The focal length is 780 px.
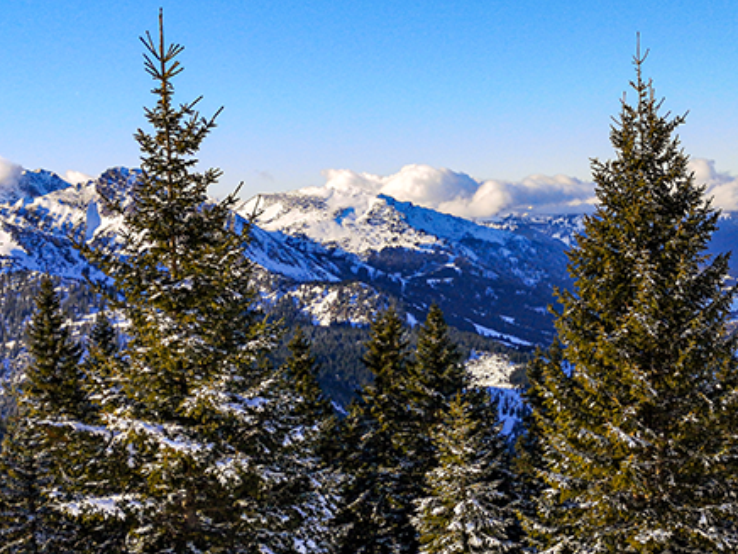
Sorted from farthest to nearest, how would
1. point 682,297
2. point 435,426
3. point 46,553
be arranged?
point 435,426 > point 46,553 > point 682,297

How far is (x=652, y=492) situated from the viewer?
17302 millimetres

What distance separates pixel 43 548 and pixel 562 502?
16.9 m

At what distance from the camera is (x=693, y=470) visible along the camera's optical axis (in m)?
17.3

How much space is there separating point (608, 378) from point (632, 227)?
3.67 m

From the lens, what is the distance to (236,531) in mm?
15036

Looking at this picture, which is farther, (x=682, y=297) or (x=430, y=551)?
(x=430, y=551)

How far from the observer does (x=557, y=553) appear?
18.5 metres

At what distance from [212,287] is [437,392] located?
18.5 meters

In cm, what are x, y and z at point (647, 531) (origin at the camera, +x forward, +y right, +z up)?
(1682, 632, -580)

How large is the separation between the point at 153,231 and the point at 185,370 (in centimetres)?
301

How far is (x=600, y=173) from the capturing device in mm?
19584

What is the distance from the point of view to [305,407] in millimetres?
27876

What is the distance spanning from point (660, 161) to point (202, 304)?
37.5ft

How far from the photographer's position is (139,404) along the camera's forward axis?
15738 millimetres

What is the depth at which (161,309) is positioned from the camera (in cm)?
1597

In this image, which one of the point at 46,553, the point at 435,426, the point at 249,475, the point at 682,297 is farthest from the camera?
the point at 435,426

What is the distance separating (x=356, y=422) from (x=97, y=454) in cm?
1861

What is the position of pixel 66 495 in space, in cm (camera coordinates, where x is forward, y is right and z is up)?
(1702, -672, -494)

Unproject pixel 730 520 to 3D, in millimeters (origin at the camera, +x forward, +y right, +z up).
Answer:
(17195, 8400, -5704)

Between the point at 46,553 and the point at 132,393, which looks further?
the point at 46,553

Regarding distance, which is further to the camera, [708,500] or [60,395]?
[60,395]

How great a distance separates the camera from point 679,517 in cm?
1712
